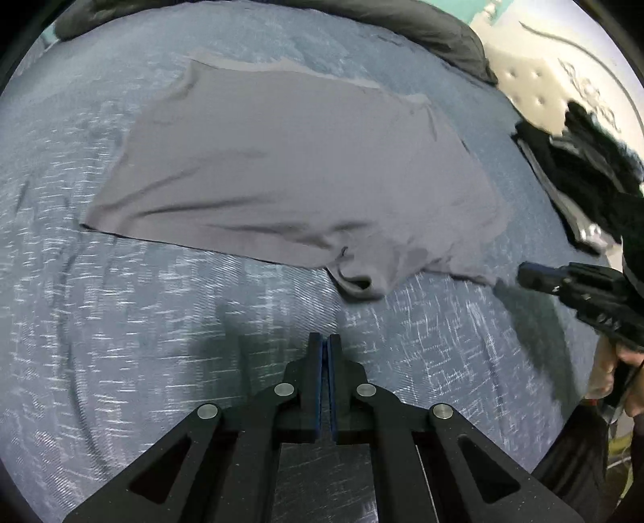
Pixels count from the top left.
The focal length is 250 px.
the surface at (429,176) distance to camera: 21.8 cm
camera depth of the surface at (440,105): 33.7 cm
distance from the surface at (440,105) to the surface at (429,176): 26.2 cm
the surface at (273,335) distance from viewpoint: 11.8 cm
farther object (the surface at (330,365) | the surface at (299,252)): the surface at (299,252)
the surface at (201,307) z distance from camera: 11.2 cm
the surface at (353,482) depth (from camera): 9.7 cm
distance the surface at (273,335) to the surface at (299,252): 5.0 cm
